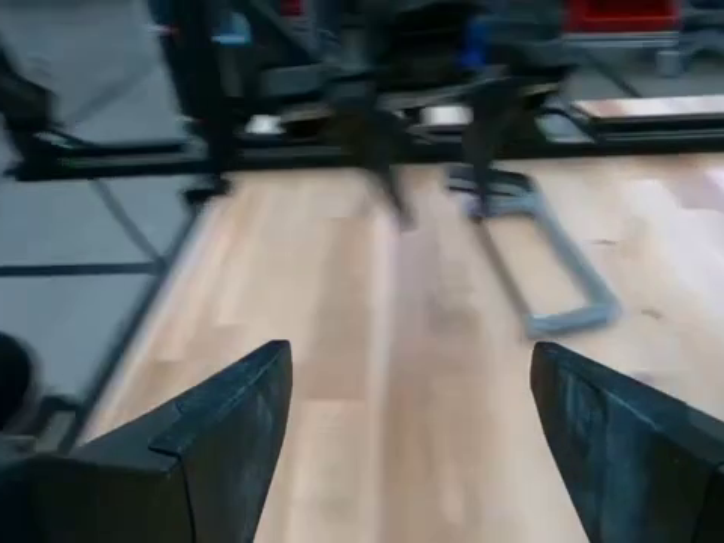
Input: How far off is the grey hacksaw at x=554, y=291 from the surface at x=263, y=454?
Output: ~36.1 cm
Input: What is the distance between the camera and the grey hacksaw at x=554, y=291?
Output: ~40.0 cm
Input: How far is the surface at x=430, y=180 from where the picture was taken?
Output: ~56.3 cm
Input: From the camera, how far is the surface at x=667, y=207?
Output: ~48.7 cm
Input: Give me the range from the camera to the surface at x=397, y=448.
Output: ~29.7 cm
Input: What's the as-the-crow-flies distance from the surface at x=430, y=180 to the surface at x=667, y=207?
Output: ~24.5 cm
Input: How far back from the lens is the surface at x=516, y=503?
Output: ~26.6 cm
